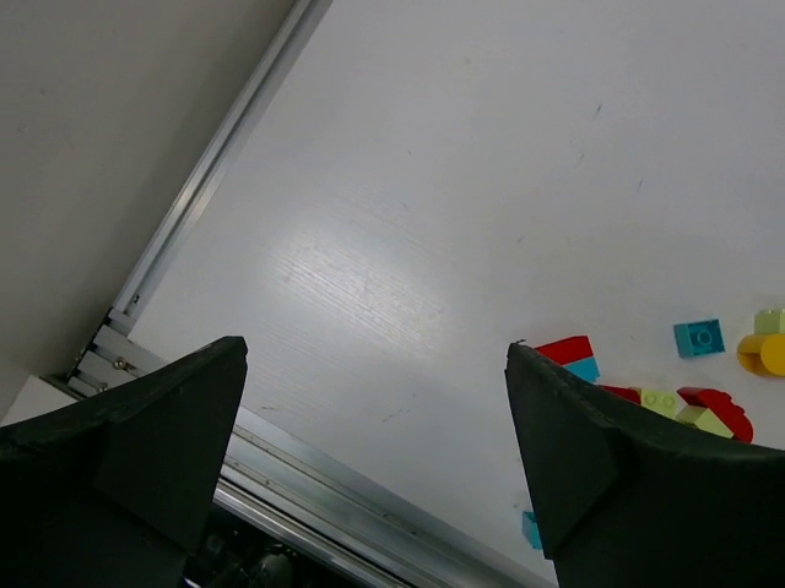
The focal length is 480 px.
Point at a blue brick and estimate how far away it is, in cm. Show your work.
Position in the image: (696, 337)
Edge pixels: (677, 342), (722, 334)
Size in pixels = sqrt((722 - 677)**2 + (342 - 334)**2) = 46 px
Actual size ~ 4.1 cm
Depth = focal length * actual size / size in pixels = 480 * 4.1 / 46 = 42.8 cm
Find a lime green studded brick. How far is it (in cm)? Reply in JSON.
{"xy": [769, 321], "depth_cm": 44.5}
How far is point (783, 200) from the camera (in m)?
0.477
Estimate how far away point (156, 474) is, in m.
0.096
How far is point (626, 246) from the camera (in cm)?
47.2
